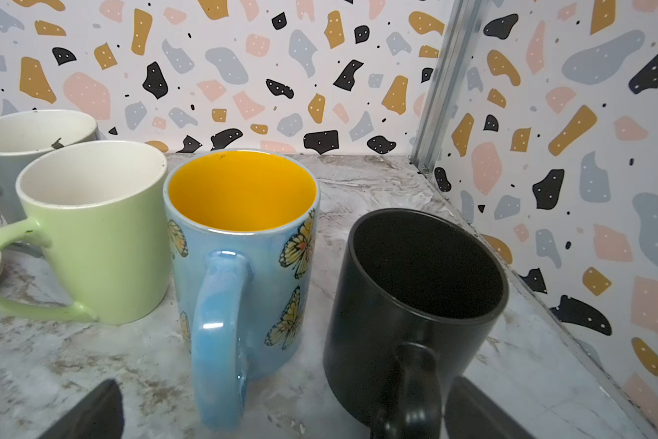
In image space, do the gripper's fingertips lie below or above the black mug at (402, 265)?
Below.

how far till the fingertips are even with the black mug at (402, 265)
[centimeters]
12.0 centimeters.

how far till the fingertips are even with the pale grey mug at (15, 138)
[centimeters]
19.4 centimeters.

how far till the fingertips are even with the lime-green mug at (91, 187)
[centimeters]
14.3 centimeters.

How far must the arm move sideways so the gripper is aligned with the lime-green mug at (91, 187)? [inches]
Left: 5.3 inches.

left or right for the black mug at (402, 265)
Right.

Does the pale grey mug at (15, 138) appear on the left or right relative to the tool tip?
Left.

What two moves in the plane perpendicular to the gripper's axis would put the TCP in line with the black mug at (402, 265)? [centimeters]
Right: 7.7 centimeters, down: 4.4 centimeters.

